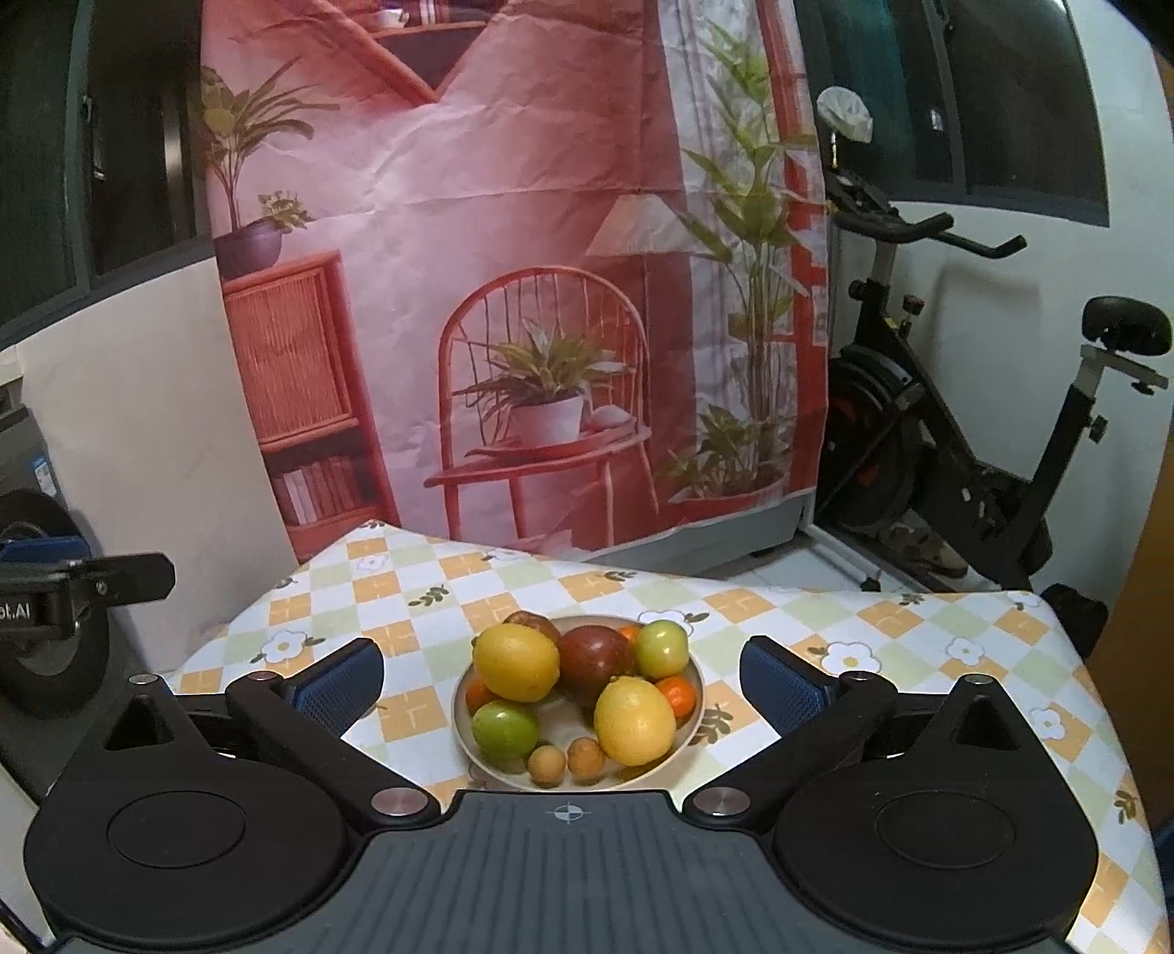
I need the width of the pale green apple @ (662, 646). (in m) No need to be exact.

0.04 m

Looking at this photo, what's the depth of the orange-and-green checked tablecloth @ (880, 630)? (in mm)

452 mm

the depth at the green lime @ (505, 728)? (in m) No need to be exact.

0.36 m

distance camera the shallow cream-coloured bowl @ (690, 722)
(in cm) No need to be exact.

38 cm

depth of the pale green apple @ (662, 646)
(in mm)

406 mm

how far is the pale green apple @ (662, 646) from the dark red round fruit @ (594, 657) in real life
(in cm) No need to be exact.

6 cm

